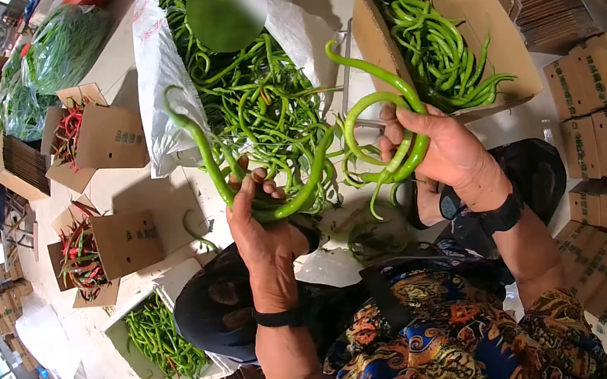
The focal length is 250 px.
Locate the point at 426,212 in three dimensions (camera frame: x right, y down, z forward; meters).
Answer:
(0.319, 0.058, 0.587)

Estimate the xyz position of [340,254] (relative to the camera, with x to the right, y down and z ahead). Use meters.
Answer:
(0.107, 0.191, 0.702)

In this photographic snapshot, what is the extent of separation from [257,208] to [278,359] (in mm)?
213

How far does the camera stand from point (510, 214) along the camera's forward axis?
0.21 m

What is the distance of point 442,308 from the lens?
0.27 metres

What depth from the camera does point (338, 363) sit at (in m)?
0.34

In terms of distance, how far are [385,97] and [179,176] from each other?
2.474 ft

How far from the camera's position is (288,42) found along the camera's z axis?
56.0 cm

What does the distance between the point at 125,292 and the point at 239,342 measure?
3.389ft

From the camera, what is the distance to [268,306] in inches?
11.51

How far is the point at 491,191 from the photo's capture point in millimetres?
222

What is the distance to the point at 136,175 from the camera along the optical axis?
2.620 feet

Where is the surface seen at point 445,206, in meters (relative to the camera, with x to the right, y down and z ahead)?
(0.331, 0.039, 0.509)

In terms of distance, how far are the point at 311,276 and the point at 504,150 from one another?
545 millimetres

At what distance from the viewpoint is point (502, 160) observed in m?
0.30

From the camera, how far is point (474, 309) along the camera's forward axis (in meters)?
0.23
